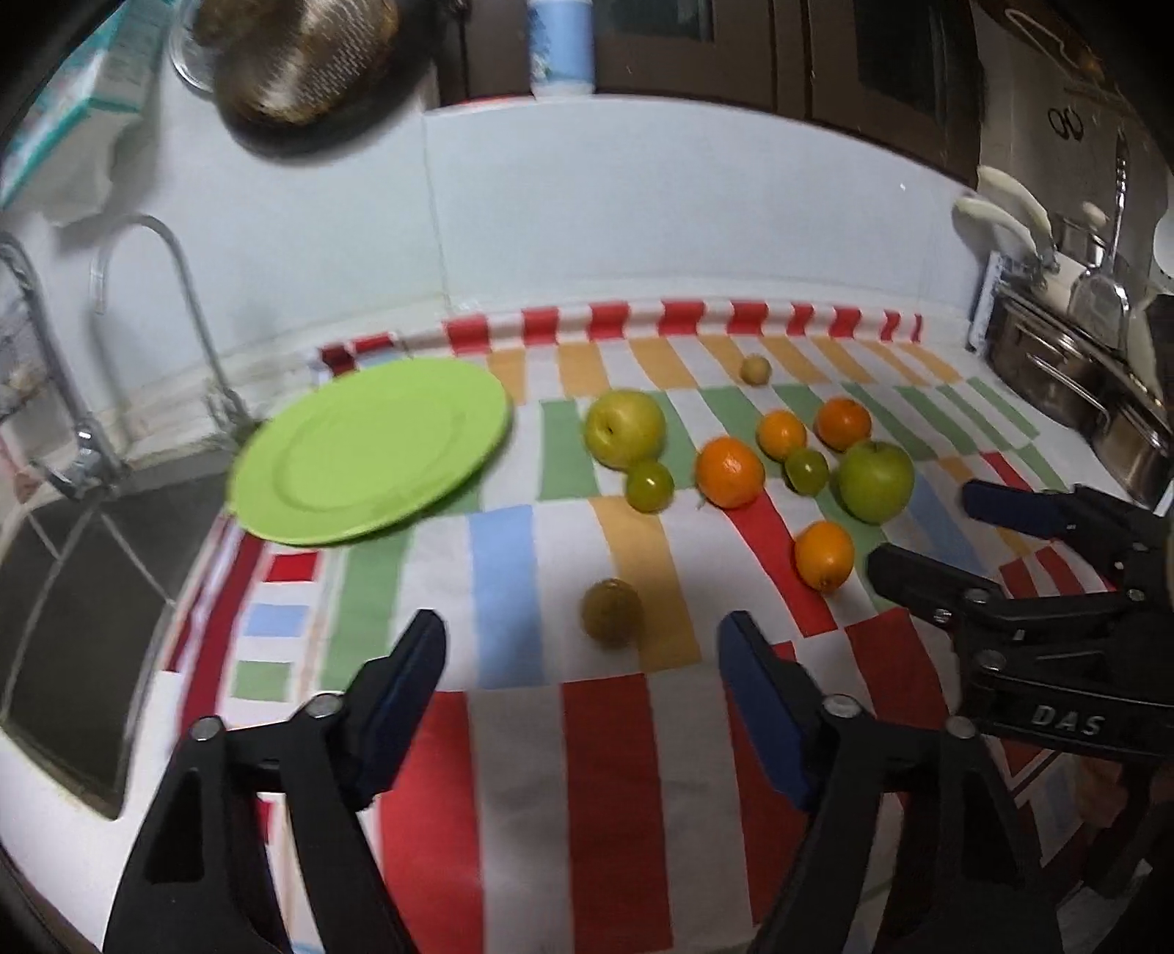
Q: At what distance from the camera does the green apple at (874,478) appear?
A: 21.6 cm
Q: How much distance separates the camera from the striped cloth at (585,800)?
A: 14.2 cm
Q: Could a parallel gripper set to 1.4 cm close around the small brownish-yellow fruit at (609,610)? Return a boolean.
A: false
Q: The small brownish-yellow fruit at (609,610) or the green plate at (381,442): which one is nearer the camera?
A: the small brownish-yellow fruit
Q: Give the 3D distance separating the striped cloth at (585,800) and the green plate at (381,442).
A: 27.5 cm
